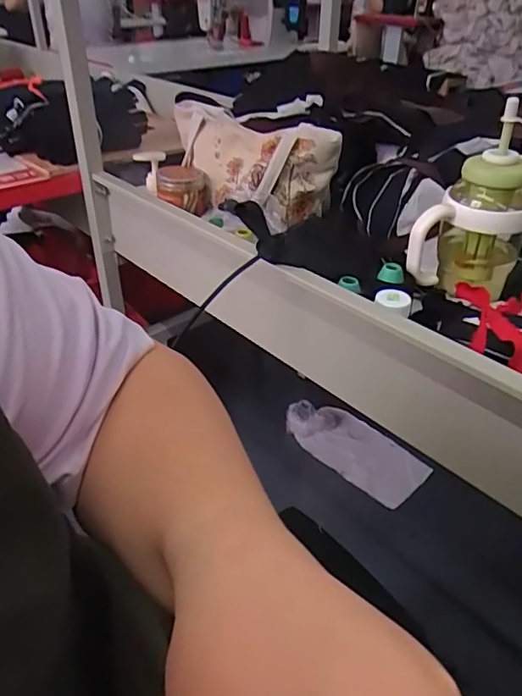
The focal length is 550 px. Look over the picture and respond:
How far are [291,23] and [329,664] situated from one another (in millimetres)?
2367

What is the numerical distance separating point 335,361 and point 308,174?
0.287 meters

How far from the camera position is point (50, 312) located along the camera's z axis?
264 millimetres

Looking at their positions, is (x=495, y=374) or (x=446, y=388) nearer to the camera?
(x=495, y=374)

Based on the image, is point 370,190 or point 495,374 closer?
point 495,374

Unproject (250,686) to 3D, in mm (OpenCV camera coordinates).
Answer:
(-3, 81, 131)

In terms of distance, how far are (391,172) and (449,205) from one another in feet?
0.756

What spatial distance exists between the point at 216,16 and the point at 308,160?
1.553m

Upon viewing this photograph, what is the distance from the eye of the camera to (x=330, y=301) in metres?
0.614

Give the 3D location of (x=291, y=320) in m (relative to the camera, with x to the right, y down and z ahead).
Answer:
(0.038, -0.035, 0.698)

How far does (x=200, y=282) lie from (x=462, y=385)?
0.415m

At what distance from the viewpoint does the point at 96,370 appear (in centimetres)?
28.2

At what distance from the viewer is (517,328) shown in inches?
24.39

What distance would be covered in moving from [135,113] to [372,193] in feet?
1.565

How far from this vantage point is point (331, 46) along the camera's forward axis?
1153 millimetres

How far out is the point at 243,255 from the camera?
674 millimetres

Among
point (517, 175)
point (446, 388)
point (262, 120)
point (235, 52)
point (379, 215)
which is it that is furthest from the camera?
point (235, 52)

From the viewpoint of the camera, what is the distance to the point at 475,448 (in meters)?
0.549

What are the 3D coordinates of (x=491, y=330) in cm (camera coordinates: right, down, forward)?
(25.7, -1.9, 61.2)

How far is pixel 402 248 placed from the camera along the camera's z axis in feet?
2.697

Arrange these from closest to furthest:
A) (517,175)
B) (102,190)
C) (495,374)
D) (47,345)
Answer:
(47,345)
(495,374)
(517,175)
(102,190)

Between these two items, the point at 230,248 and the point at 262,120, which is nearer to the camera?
the point at 230,248

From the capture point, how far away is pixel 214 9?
202.1 cm
